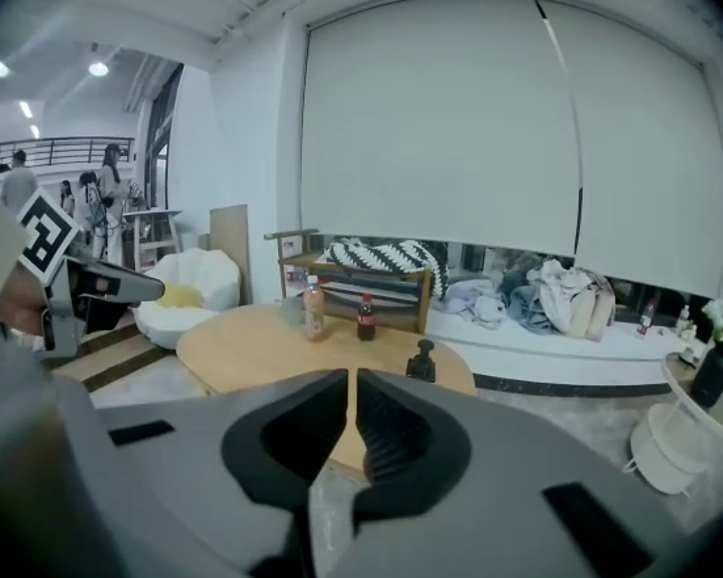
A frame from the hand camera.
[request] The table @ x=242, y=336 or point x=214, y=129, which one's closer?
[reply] the table @ x=242, y=336
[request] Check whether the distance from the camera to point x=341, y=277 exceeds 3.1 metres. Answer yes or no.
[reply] no
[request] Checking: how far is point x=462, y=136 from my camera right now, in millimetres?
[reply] roughly 800 millimetres
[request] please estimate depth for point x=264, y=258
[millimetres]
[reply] roughly 1334 millimetres
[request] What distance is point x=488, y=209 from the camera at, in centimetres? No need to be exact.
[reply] roughly 87 centimetres
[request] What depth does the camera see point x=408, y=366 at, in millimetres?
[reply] roughly 446 millimetres
